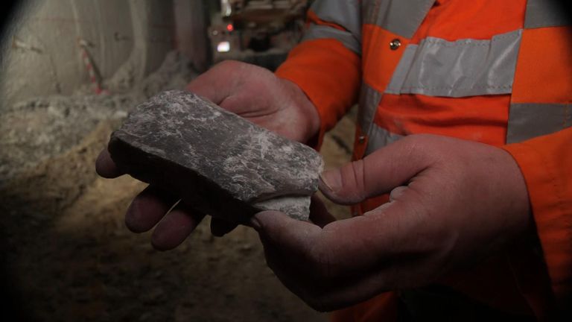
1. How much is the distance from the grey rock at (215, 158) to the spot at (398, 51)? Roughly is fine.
117 mm
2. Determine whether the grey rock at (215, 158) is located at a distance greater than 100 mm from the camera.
yes
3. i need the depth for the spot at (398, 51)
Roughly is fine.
251 mm
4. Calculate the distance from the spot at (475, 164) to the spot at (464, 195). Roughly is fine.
15 mm
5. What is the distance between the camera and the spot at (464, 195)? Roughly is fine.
182 mm
